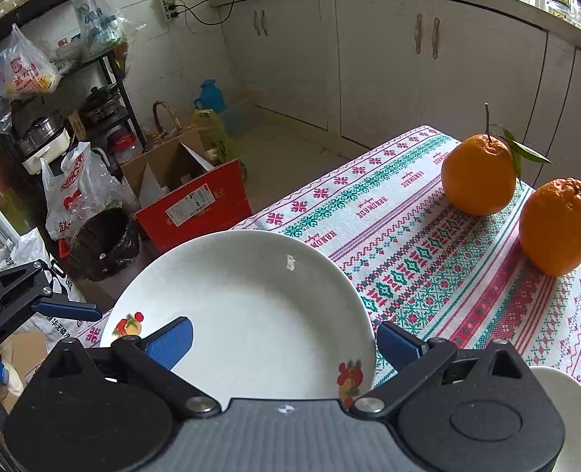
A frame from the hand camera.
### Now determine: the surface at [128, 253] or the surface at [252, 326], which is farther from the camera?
the surface at [128, 253]

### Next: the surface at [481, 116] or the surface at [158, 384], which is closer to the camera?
the surface at [158, 384]

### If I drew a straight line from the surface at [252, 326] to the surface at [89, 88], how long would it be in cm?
155.0 centimetres

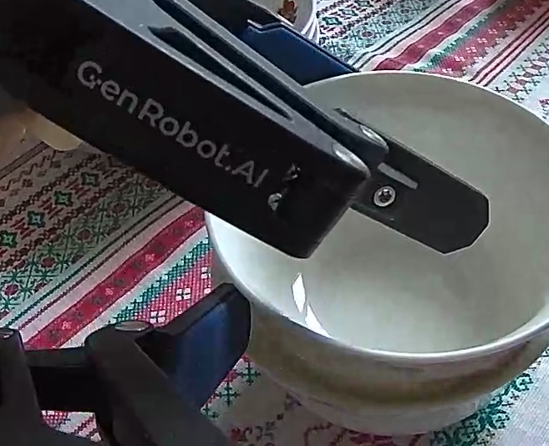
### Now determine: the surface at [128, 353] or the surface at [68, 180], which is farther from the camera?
the surface at [68, 180]

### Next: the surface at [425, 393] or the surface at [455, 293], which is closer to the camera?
the surface at [425, 393]

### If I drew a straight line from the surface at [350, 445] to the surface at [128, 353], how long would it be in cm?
12.4 centimetres

